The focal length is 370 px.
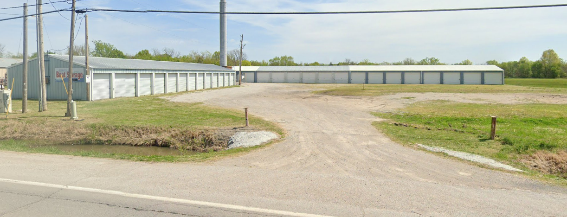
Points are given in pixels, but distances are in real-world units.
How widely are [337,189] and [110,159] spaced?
6260mm

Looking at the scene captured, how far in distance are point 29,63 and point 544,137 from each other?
114 feet

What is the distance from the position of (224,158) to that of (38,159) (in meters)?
4.82

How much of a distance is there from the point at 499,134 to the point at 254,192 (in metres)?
10.6

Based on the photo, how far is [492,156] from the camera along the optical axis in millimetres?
10562

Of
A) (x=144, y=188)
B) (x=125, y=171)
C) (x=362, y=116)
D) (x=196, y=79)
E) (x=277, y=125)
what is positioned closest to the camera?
(x=144, y=188)

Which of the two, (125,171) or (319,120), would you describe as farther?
(319,120)

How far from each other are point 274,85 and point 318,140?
180 feet

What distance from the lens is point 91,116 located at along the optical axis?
19.6 m

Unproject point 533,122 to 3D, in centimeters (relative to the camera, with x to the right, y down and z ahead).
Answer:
(1126, 64, 1664)

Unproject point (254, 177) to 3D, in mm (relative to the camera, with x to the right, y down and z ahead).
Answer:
(-619, 1480, 7891)

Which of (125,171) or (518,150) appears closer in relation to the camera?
(125,171)

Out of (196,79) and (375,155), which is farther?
(196,79)

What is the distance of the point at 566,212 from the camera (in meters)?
5.88

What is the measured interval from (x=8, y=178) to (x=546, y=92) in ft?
154

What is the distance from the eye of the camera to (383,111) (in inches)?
890

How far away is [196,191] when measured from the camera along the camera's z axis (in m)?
6.87

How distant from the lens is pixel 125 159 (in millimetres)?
9875

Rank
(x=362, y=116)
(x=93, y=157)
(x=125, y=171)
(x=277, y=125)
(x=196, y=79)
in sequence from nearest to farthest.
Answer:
1. (x=125, y=171)
2. (x=93, y=157)
3. (x=277, y=125)
4. (x=362, y=116)
5. (x=196, y=79)

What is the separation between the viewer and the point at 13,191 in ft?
22.1

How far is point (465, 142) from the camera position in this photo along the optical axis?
41.1 feet

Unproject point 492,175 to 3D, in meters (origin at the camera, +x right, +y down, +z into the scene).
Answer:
(4.78, 1.53, 8.45)

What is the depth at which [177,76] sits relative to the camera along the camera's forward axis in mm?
40906
